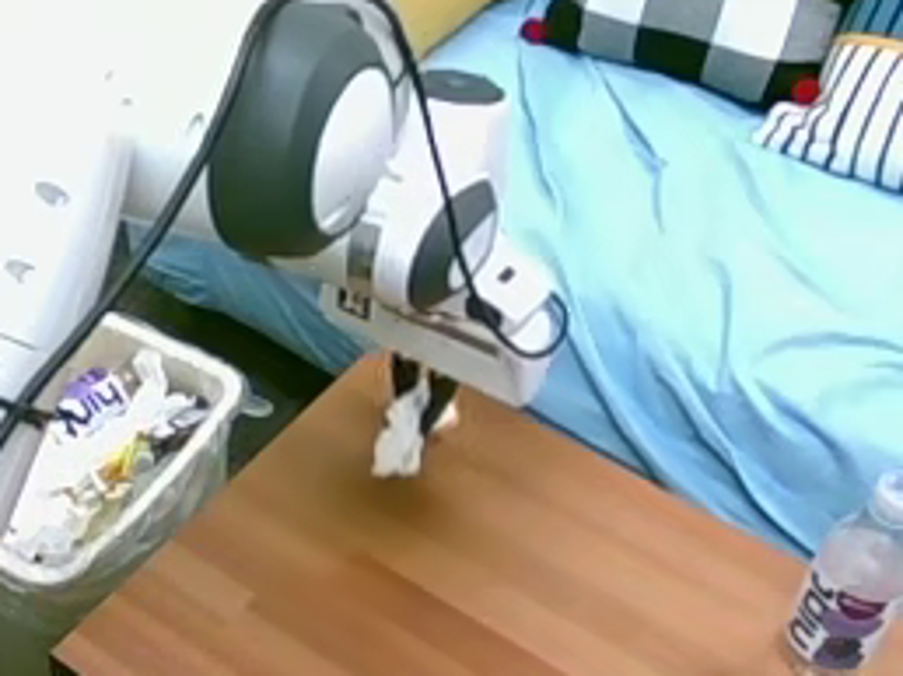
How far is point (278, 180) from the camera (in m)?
0.521
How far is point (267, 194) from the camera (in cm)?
52.5
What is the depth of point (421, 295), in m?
0.924
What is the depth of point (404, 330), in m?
1.109
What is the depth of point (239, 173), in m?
0.524
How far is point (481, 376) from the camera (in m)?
1.083
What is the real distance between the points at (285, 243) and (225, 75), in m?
0.069
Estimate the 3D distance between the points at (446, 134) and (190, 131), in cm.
43.7
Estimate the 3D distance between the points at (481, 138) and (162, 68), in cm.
45.7
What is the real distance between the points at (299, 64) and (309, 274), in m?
0.443
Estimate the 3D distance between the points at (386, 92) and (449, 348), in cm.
56.2
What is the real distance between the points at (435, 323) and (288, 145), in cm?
58.5
